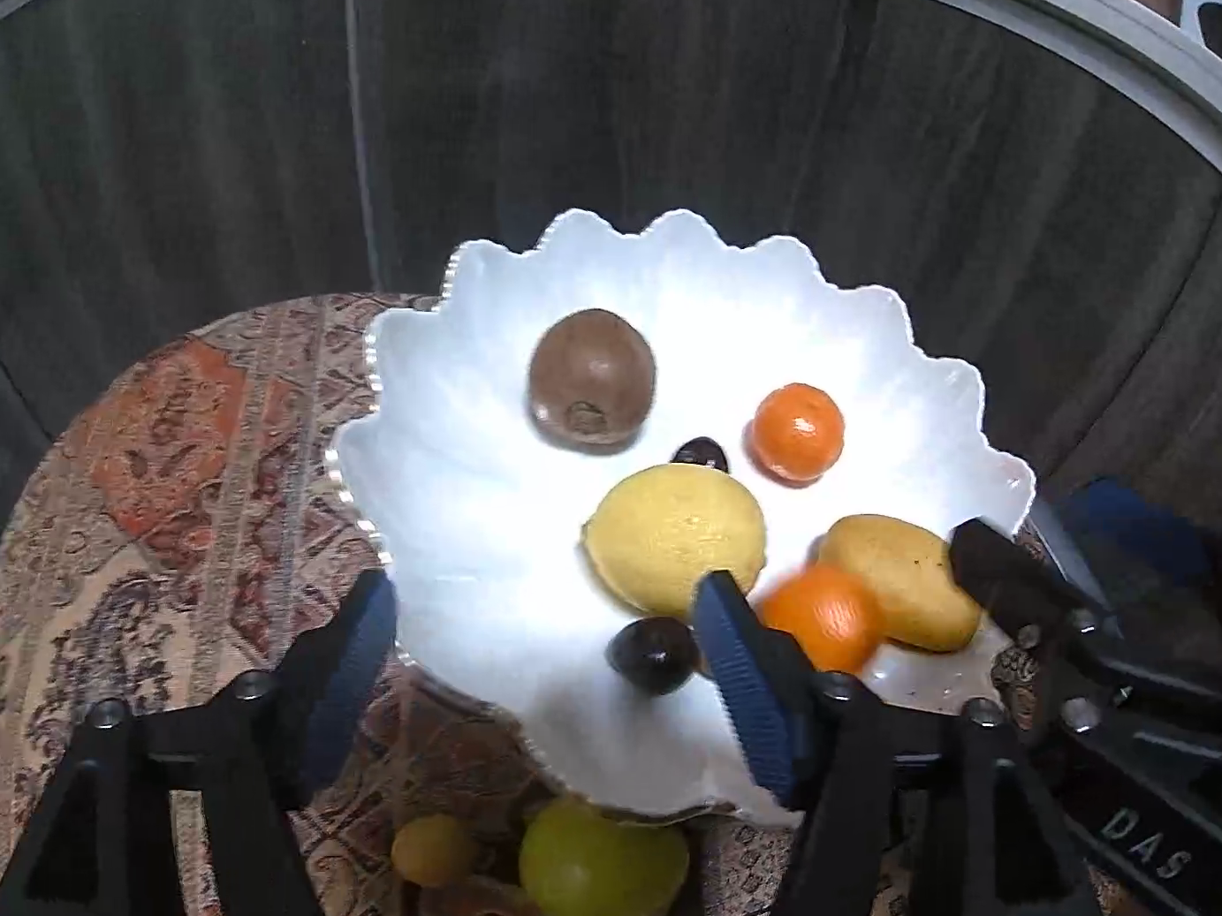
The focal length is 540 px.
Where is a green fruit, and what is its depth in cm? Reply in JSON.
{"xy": [593, 873], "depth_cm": 10.7}
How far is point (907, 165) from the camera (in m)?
0.36
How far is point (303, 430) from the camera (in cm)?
24.6
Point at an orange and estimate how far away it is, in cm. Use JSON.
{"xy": [823, 605], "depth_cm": 15.2}
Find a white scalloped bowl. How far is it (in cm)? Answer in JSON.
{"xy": [474, 510], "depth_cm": 20.8}
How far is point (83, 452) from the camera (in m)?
0.22
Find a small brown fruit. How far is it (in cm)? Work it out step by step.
Pixel: (593, 370)
Edges: (588, 445), (595, 310)
Apparent size = sqrt((595 - 588)^2 + (445 - 310)^2) = 135 px
True size: about 5.8 cm
Depth = focal length * true size / apparent size = 540 * 5.8 / 135 = 23.2 cm
